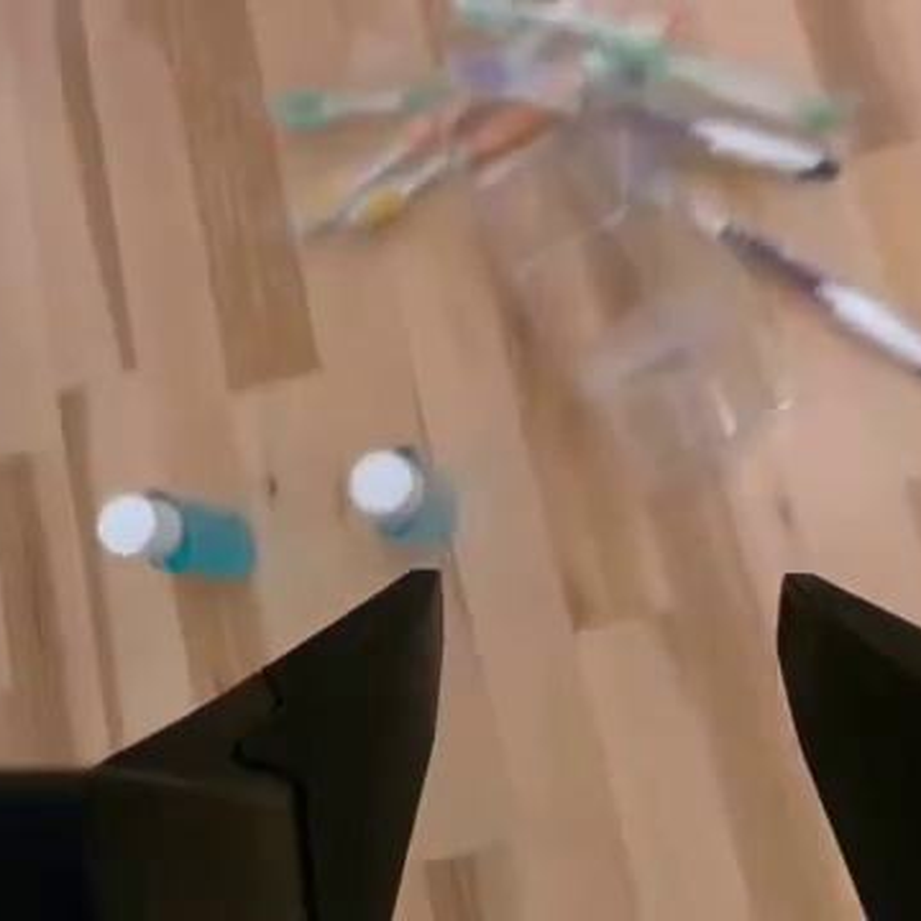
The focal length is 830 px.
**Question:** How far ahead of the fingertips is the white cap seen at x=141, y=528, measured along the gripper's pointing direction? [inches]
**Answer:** 7.0 in.

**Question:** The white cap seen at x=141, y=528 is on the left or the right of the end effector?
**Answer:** Left.

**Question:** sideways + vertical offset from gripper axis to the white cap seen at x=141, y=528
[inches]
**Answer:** Left 6.0 in, then down 2.8 in.

